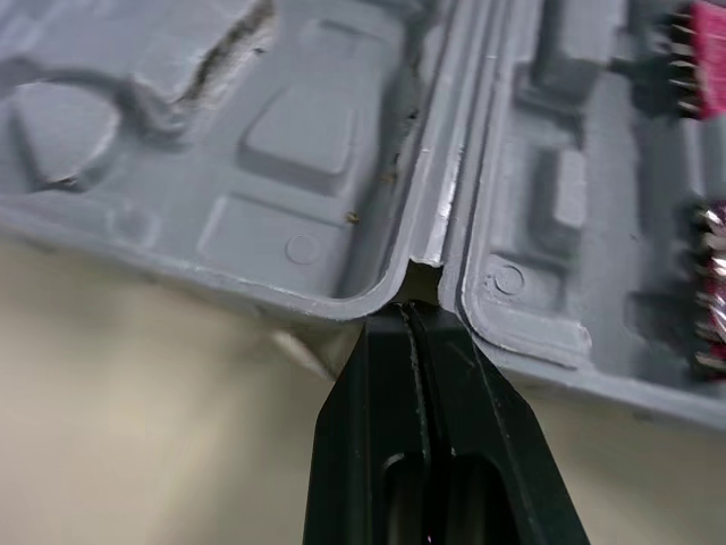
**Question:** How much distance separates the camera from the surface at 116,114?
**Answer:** Approximately 11.2 centimetres.

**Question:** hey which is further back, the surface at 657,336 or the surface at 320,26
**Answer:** The surface at 320,26.

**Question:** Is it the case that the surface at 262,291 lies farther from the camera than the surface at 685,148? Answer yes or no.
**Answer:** No.

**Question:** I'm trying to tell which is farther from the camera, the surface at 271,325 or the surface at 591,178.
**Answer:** The surface at 591,178.

